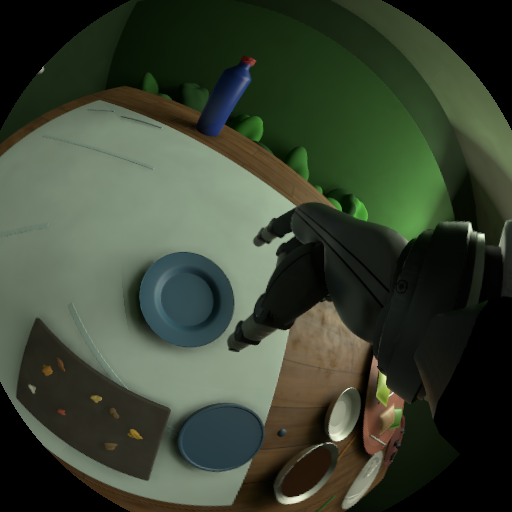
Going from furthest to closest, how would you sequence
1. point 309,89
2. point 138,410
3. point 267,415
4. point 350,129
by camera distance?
point 350,129, point 309,89, point 267,415, point 138,410

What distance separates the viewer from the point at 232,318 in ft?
0.964

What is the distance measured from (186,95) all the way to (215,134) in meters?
1.239

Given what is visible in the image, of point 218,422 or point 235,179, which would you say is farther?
point 235,179

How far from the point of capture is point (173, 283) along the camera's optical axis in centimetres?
26.0

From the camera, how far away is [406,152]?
1029 mm

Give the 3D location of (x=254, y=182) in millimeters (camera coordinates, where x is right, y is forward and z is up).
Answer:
(-5, 526, 240)

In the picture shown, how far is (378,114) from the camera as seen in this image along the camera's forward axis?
89.8 centimetres

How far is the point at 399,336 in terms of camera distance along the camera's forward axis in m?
0.030

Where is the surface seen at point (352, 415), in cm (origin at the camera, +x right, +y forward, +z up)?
(29.3, 29.9, -48.5)

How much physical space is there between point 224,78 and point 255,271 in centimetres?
64.2

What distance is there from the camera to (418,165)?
1.049 metres

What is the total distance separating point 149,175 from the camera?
32.5 centimetres

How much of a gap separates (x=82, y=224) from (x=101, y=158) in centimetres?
21.3

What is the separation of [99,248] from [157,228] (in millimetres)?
121

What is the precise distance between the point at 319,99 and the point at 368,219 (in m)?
1.487

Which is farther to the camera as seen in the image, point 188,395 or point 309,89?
point 309,89

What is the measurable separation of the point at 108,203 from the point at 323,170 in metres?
1.835

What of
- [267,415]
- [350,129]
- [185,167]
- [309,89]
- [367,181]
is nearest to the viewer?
[267,415]

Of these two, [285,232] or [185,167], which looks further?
[185,167]

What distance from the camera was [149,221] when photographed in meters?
0.285

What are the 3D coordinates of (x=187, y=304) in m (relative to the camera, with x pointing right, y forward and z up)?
(-0.112, 0.258, -0.079)

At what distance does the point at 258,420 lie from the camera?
0.206 meters
